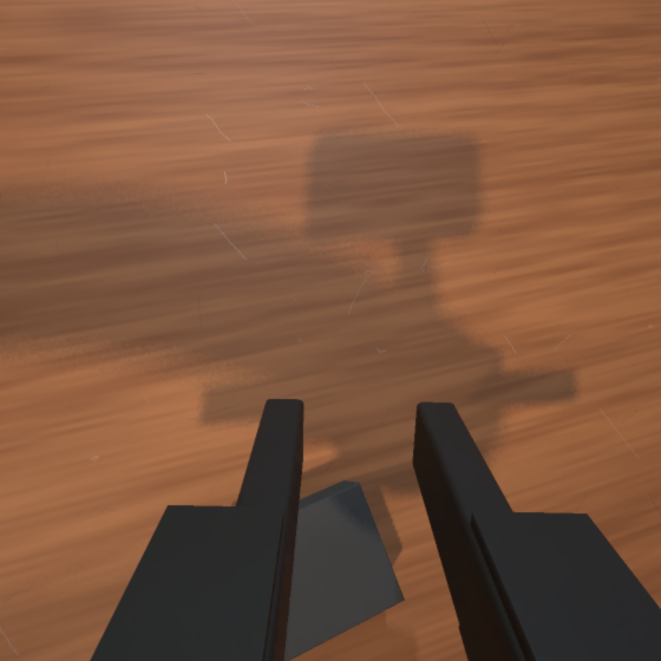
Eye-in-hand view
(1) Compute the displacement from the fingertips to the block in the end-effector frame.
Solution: 6 millimeters to the left; 44 millimeters down; 3 millimeters back
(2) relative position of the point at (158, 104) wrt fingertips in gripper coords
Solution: 78 millimeters to the left; 100 millimeters up; 92 millimeters forward
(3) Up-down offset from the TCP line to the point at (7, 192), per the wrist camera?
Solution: 66 millimeters up
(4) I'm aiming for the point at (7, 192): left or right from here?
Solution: left
